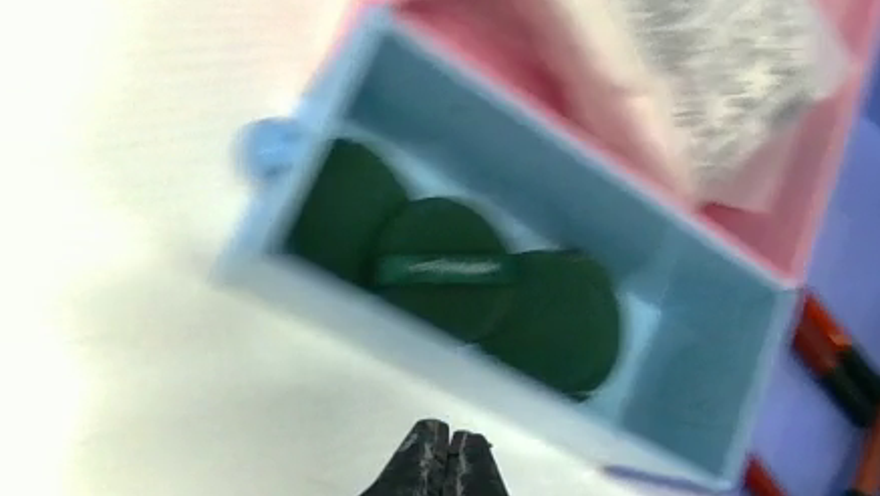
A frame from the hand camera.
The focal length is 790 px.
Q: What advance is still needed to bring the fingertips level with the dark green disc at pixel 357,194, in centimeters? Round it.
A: Approximately 13cm
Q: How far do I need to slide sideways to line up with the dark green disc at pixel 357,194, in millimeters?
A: Left 37mm
